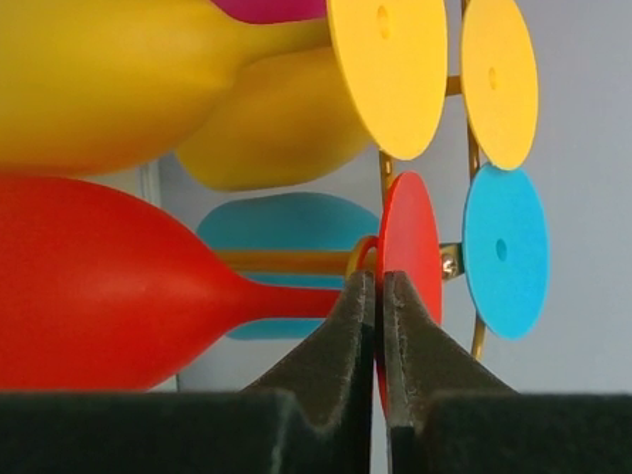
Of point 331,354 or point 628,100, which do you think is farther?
point 628,100

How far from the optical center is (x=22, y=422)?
0.118ft

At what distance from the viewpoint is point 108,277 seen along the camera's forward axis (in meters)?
0.172

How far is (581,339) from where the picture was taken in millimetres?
362

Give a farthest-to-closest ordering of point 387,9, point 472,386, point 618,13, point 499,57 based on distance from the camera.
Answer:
1. point 618,13
2. point 499,57
3. point 387,9
4. point 472,386

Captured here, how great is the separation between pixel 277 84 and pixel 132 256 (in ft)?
0.424

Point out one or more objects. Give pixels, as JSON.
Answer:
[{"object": "gold rail", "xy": [283, 261]}]

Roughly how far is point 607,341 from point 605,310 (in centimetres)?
1.9

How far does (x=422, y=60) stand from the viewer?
17.7 centimetres

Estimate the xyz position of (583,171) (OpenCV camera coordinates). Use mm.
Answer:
(159, -39, 351)

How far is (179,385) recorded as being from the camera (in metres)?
0.581

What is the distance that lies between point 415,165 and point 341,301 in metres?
0.305

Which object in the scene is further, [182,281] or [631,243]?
[631,243]

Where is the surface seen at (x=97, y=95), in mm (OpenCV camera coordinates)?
(-65, -42, 190)

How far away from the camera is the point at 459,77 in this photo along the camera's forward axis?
0.739 feet

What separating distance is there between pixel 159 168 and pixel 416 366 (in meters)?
0.476

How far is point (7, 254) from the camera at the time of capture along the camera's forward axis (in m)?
0.174

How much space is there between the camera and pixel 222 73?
0.635 ft
